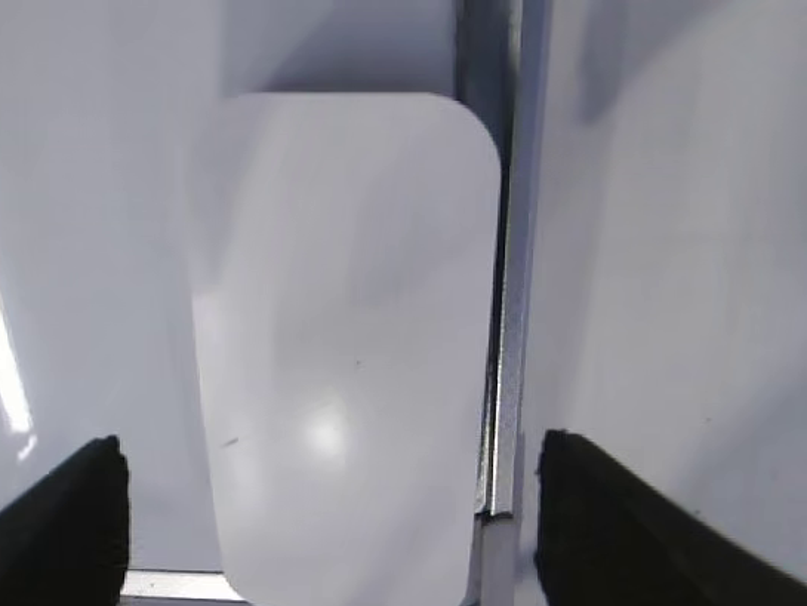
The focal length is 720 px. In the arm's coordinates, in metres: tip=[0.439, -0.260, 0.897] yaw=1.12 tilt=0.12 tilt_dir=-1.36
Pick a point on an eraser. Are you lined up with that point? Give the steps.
Eraser: pixel (342, 347)
Spot straight below the gripper: (343, 354)
Gap right in the picture ≈ 0.000 m
Gap up in the picture ≈ 0.002 m
Picture right, in the arm's axes = (cos(yaw), sin(yaw)) = (cos(1.12), sin(1.12)) = (0.436, 0.900)
Picture up, in the arm's axes = (-sin(yaw), cos(yaw)) = (-0.900, 0.436)
Move = gap right · picture right + gap up · picture up = 0.000 · (0.436, 0.900) + 0.002 · (-0.900, 0.436) = (-0.002, 0.001) m
Goal = tip + move = (0.439, -0.260) + (-0.002, 0.001) = (0.437, -0.259) m
Distance to move = √((-0.002)² + 0.001²) = 0.002 m
Lined up (within 0.02 m)? 0.002 < 0.02, so yes
